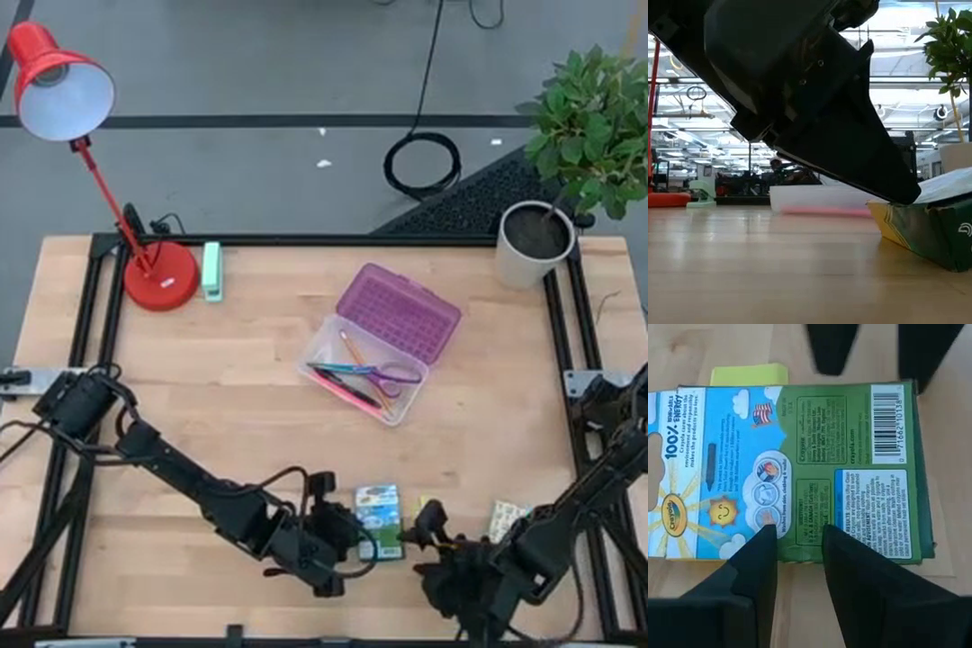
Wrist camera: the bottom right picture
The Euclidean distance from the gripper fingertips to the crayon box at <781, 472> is 2.7 centimeters.
